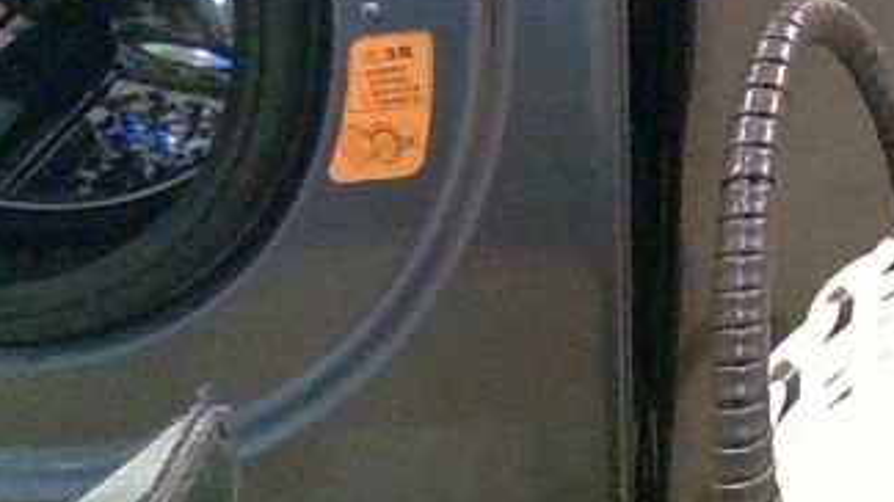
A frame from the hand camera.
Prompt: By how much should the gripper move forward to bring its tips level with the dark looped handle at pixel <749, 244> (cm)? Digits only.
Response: 9.7

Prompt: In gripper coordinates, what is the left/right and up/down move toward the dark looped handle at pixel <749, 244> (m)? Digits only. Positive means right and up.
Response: [0.026, -0.046]

